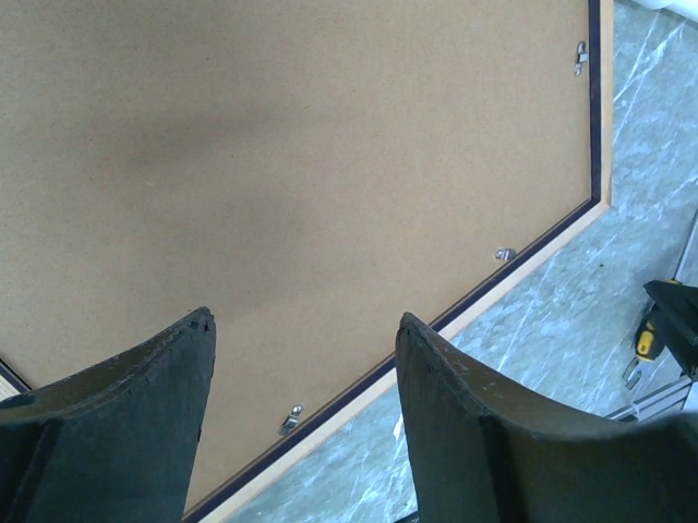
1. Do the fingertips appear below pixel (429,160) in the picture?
yes
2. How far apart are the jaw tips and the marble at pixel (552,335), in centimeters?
40.1cm
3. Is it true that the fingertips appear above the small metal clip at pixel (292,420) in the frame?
yes
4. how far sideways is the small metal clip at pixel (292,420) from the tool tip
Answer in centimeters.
1.5cm left
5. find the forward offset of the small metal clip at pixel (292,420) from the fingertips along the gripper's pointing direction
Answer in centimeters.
3.4cm
